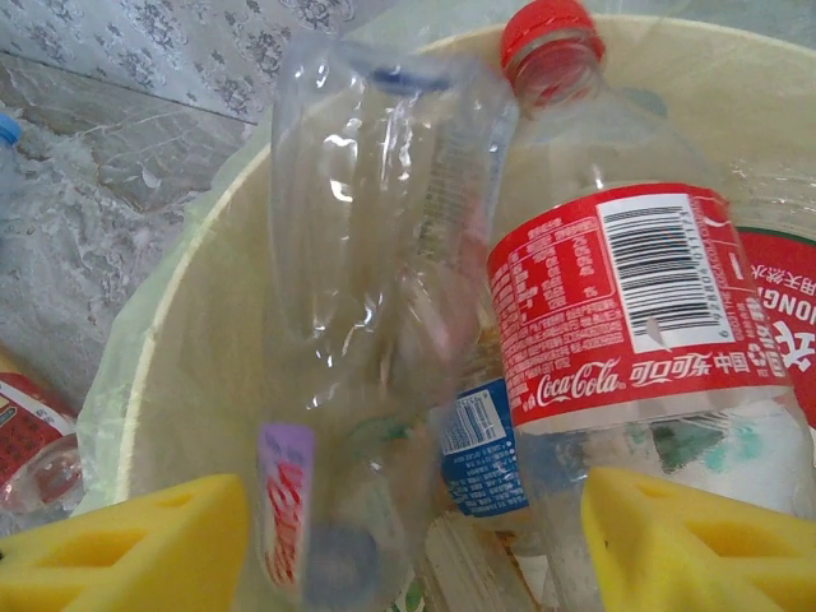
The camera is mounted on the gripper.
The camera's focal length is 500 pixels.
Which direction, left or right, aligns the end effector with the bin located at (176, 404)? left
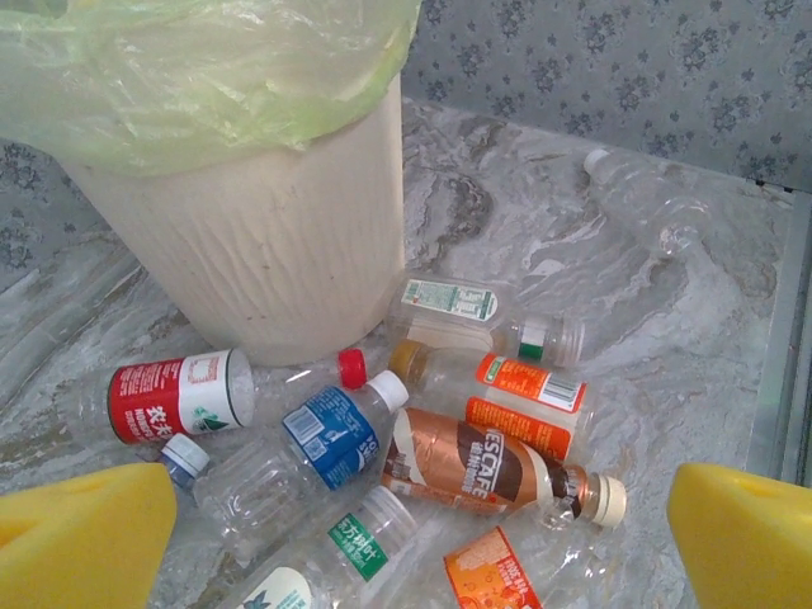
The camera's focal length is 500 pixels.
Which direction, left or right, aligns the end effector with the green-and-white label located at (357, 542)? left
